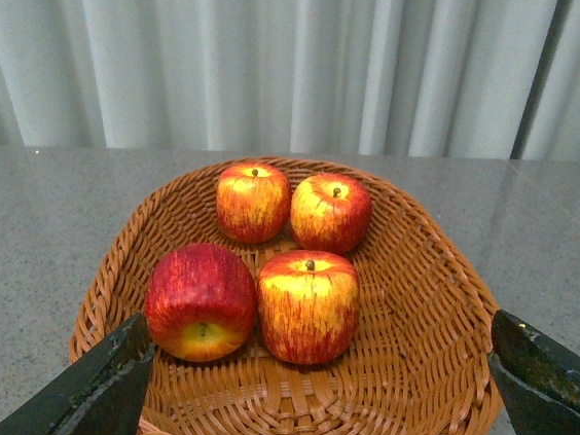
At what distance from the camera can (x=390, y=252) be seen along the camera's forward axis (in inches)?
13.80

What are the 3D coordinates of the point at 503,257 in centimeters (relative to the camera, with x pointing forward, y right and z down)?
(41.3, 21.2, 4.0)

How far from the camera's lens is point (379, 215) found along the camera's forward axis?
377mm

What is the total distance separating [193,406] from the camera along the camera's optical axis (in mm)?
231

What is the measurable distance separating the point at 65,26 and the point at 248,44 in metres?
0.28

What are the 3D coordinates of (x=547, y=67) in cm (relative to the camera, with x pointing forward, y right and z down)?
(61.8, 37.7, -22.0)

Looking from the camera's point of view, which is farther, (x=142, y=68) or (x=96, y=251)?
(x=142, y=68)

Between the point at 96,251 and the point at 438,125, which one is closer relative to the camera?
the point at 96,251

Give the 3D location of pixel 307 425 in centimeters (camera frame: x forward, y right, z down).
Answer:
(22.6, 1.0, 11.6)

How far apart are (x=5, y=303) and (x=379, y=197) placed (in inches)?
13.17

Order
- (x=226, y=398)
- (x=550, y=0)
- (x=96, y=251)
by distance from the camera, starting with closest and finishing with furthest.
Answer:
1. (x=226, y=398)
2. (x=96, y=251)
3. (x=550, y=0)

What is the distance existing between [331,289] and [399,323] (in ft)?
0.28

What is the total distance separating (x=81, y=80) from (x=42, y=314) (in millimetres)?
474

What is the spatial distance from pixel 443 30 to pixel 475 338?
0.50 meters

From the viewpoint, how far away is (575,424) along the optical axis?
7.5cm

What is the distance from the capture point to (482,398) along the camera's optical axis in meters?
0.18

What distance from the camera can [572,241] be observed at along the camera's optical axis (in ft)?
1.46

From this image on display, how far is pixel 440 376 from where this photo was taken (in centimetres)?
23.2

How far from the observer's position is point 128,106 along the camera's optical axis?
2.097ft

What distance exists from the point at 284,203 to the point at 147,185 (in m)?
0.25

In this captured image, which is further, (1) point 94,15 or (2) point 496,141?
(2) point 496,141

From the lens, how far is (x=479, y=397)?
0.18 metres

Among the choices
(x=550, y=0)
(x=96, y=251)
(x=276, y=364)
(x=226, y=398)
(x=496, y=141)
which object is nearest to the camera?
(x=226, y=398)
